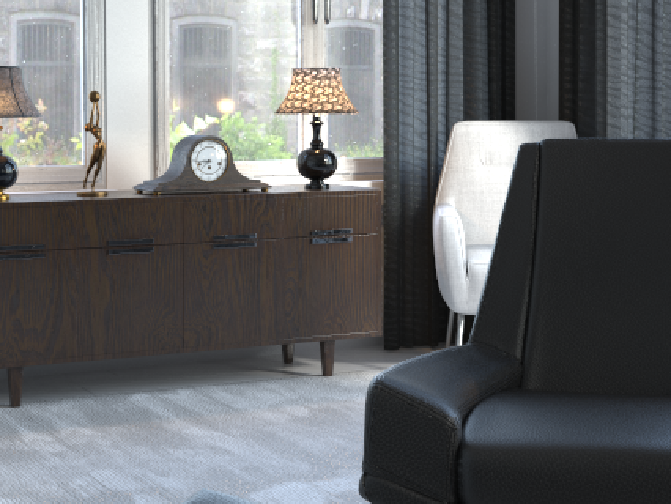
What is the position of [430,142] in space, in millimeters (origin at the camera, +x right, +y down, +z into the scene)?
(341, -395, 5039)

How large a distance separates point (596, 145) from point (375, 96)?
231 centimetres

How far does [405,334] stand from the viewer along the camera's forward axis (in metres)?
5.10

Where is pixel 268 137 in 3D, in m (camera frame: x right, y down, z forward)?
(-0.24, -0.41, 4.93)

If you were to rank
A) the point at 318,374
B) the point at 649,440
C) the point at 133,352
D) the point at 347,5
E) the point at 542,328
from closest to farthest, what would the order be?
the point at 649,440 < the point at 542,328 < the point at 133,352 < the point at 318,374 < the point at 347,5

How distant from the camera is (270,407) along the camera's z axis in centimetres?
415

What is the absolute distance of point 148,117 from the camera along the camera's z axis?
4.69 metres

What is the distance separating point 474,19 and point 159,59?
119cm

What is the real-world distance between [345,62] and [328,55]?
0.08 m

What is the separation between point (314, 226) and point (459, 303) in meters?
0.53

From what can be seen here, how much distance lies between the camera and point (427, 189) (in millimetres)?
5089

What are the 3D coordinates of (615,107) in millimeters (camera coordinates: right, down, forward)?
(980, -511, 4977)

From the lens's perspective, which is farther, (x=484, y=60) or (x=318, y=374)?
(x=484, y=60)

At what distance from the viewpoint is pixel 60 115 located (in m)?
4.56

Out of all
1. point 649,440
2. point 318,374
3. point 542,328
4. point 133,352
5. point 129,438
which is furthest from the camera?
point 318,374

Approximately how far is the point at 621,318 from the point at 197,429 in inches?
58.4

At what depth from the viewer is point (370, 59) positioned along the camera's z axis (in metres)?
5.10

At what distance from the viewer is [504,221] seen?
2842mm

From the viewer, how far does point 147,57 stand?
4.66 meters

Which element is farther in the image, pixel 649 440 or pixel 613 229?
pixel 613 229

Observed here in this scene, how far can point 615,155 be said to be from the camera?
9.37 feet

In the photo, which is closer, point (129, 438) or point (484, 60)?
point (129, 438)

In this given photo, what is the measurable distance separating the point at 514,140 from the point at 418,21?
0.55m
